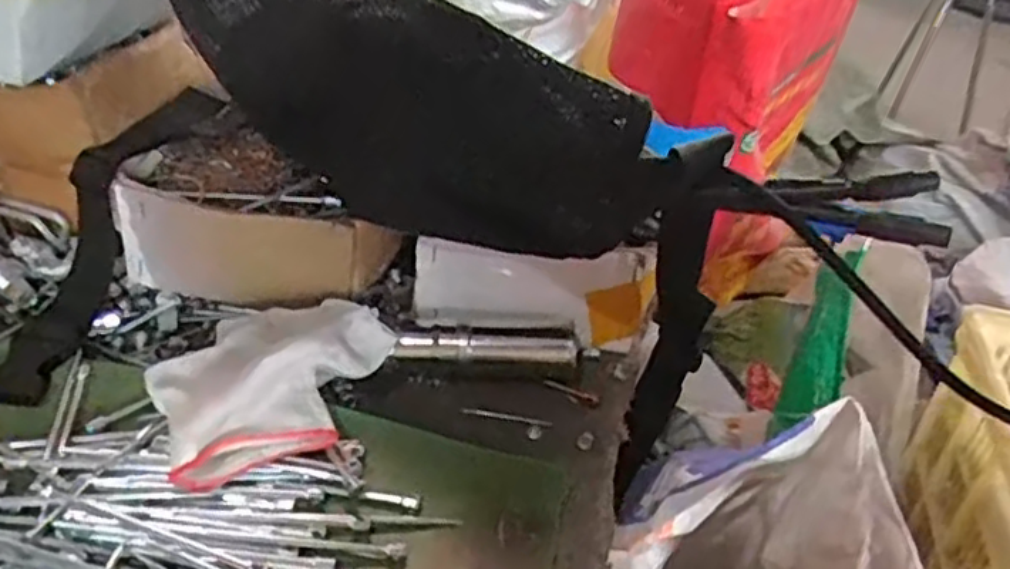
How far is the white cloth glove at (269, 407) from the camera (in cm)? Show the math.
Endpoints: (167, 422), (396, 341)
Physical span ≈ 11.0 cm
Apparent span = √((396 − 167)² + (422 − 341)²) = 243 px
Focal length ≈ 830 px
Distance = focal length × physical span ÷ apparent span = 830 × 11.0 ÷ 243 = 37.6 cm
